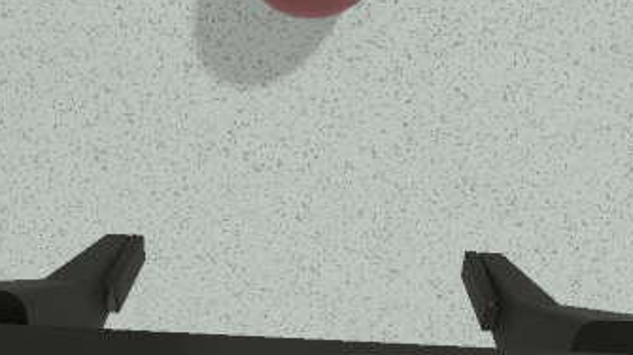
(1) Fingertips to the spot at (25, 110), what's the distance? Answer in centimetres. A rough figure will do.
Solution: roughly 22 cm
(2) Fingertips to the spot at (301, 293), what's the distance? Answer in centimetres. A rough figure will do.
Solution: roughly 21 cm
